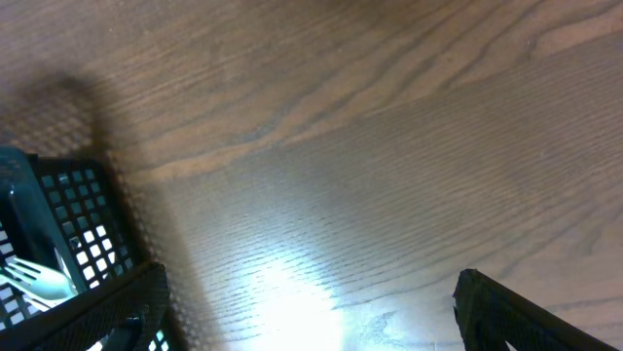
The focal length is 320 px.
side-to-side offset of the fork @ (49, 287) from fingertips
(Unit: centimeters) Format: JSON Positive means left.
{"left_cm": 23.8}
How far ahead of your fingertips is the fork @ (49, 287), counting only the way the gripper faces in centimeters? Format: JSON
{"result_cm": 14.3}
